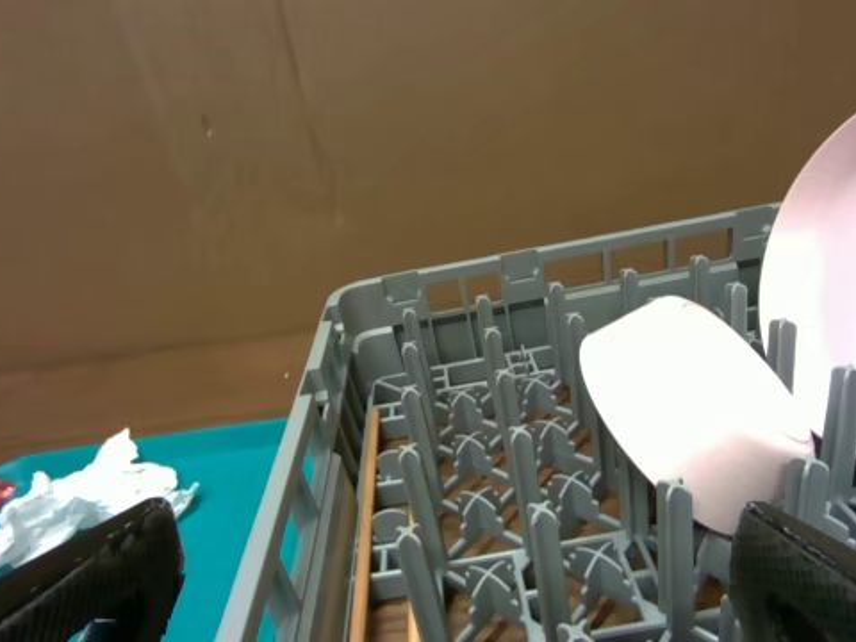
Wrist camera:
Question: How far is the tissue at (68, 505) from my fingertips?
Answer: 39.3 centimeters

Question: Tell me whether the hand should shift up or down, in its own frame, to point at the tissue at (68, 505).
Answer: down

